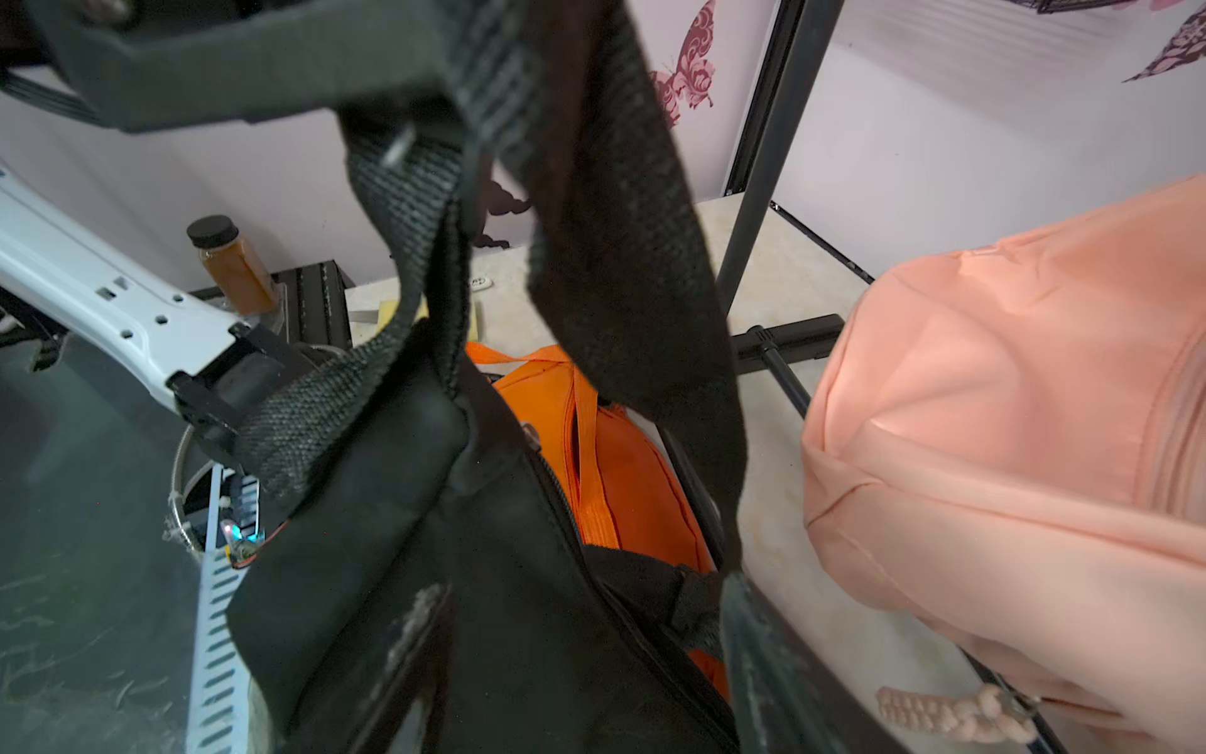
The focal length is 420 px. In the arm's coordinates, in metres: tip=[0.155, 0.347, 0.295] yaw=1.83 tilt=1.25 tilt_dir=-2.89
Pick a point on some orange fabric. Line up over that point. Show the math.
Orange fabric: at (617, 480)
Spot straight below the gripper: (568, 745)
Gap right in the image ≈ 0.036 m
Gap up in the image ≈ 0.167 m
Image right, in the arm's axes = (cos(yaw), sin(yaw)) = (cos(1.83), sin(1.83)) = (-0.256, 0.967)
Image up, in the arm's axes = (-sin(yaw), cos(yaw)) = (-0.967, -0.256)
Move = gap right × image right + gap up × image up = 0.036 × (-0.256, 0.967) + 0.167 × (-0.967, -0.256) = (-0.171, -0.008) m
Target = tip + move = (0.155, 0.347) + (-0.171, -0.008) = (-0.016, 0.339) m
Distance to move = √((-0.171)² + (-0.008)²) = 0.171 m
Lined up already (within 0.02 m)? 0.171 ≥ 0.02, so no
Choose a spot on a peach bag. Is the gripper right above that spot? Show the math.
Peach bag: at (1007, 422)
Spot straight below the gripper: (568, 745)
Gap right in the image ≈ 0.182 m
Gap up in the image ≈ 0.083 m
Image right, in the arm's axes = (cos(yaw), sin(yaw)) = (cos(1.83), sin(1.83)) = (-0.256, 0.967)
Image up, in the arm's axes = (-sin(yaw), cos(yaw)) = (-0.967, -0.256)
Move = gap right × image right + gap up × image up = 0.182 × (-0.256, 0.967) + 0.083 × (-0.967, -0.256) = (-0.127, 0.155) m
Target = tip + move = (0.155, 0.347) + (-0.127, 0.155) = (0.028, 0.502) m
Distance to move = √((-0.127)² + 0.155²) = 0.200 m
Lined up (within 0.02 m)? 0.200 ≥ 0.02, so no
